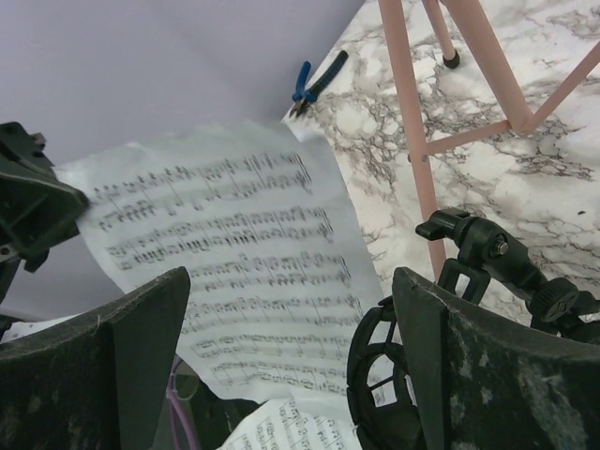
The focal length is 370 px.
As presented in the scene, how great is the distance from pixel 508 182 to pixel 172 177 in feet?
1.034

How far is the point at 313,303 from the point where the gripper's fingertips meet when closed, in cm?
11.5

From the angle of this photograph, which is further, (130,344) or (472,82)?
(472,82)

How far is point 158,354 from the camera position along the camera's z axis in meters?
0.118

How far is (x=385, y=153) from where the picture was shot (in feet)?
1.644

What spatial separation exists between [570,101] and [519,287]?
28.6 cm

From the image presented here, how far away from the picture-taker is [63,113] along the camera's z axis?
61.3 centimetres

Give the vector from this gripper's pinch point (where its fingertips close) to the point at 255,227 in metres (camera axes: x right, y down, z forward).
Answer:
(-0.025, -0.020, 0.092)

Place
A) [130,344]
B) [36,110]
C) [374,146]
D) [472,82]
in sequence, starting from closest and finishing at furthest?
[130,344] < [472,82] < [374,146] < [36,110]

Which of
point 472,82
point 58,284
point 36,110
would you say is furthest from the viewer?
point 58,284

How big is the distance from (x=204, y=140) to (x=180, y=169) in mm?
28

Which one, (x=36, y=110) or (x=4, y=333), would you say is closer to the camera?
(x=4, y=333)

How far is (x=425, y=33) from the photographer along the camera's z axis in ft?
1.805

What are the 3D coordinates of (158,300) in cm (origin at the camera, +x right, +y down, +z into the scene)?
(-4.7, 2.4, 11.9)

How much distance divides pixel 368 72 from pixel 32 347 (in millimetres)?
627

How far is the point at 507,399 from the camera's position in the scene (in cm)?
6.4

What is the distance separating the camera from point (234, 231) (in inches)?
9.69

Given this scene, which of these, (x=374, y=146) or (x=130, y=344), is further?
(x=374, y=146)

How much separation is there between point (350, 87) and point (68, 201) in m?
0.499

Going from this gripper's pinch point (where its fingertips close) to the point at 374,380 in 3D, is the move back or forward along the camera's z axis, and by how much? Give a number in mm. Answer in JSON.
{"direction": "forward", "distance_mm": 55}

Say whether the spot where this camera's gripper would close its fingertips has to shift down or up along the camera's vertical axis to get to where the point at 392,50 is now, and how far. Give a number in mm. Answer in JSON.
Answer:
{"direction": "up", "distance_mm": 133}

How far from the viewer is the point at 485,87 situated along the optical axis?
43.2 centimetres

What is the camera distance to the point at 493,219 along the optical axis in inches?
14.09

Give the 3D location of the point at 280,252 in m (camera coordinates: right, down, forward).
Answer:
(-0.015, 0.017, 0.246)

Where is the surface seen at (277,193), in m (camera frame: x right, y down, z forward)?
(-0.015, -0.021, 0.226)

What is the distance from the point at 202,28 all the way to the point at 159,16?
0.071 metres

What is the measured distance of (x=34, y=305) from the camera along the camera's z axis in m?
0.734
